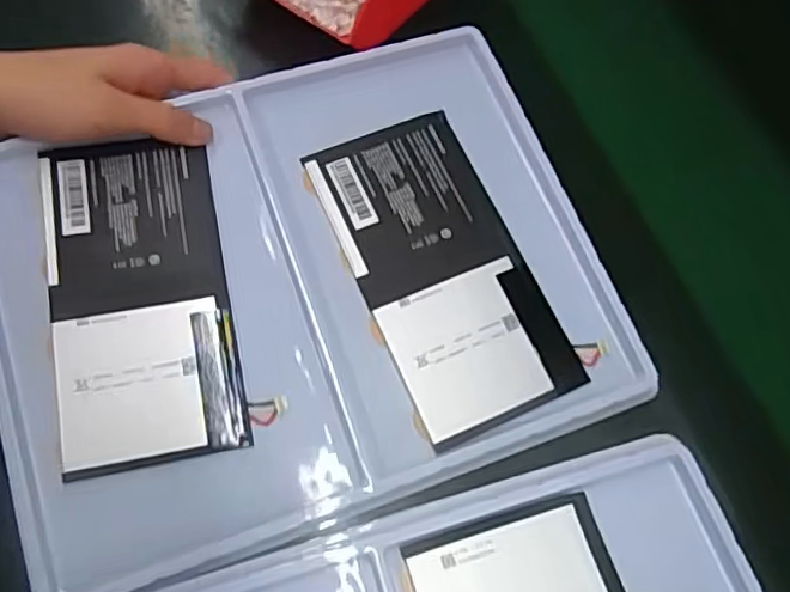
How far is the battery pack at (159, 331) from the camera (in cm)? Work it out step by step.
Opposite edges: (120, 143), (161, 463)
Actual span ~ 17.0 cm
Apparent span = sqrt((161 - 120)**2 + (463 - 143)**2) = 323 px
Focal length ~ 710 px
Distance from the camera = focal length * actual span / apparent span = 710 * 17.0 / 323 = 37.4 cm
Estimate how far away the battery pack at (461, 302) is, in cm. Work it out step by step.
Opposite edges: (376, 131), (510, 418)
Actual span ~ 17.4 cm
Apparent span = sqrt((510 - 376)**2 + (418 - 131)**2) = 317 px
Distance from the camera = focal length * actual span / apparent span = 710 * 17.4 / 317 = 39.0 cm
